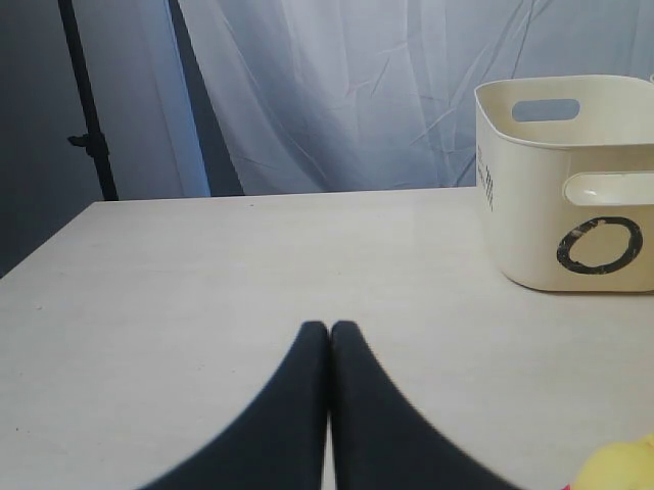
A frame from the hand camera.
- finger-to-rubber chicken gap: 8 inches
